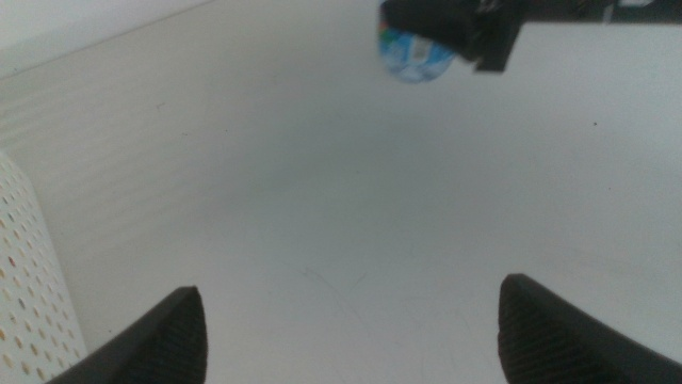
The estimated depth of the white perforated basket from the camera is 293 mm.
